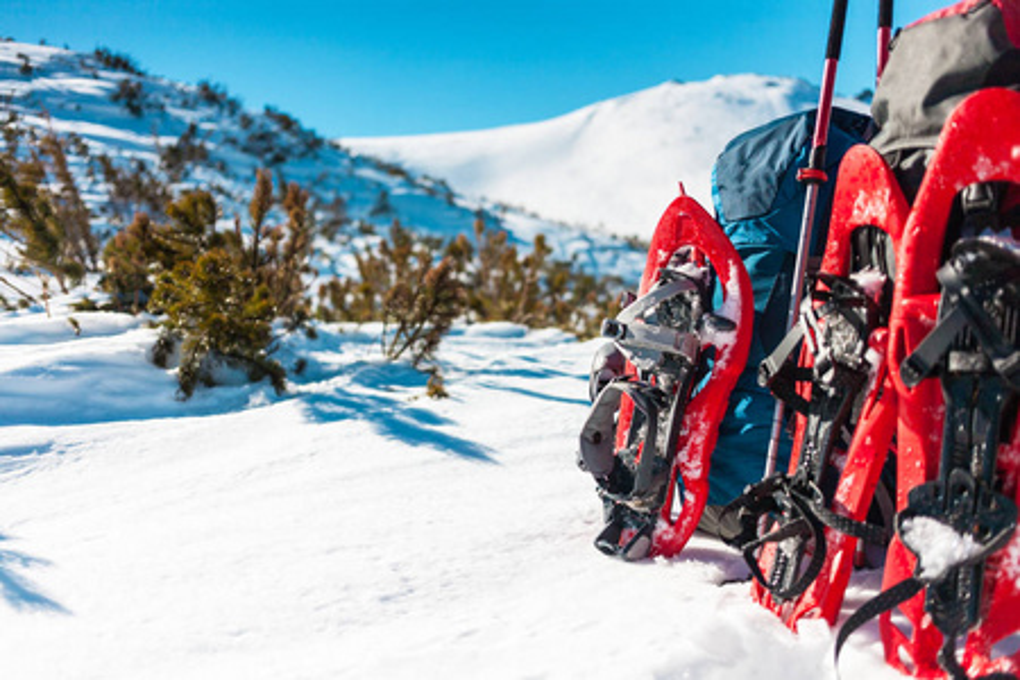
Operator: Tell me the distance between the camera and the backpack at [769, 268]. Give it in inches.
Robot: 44.0
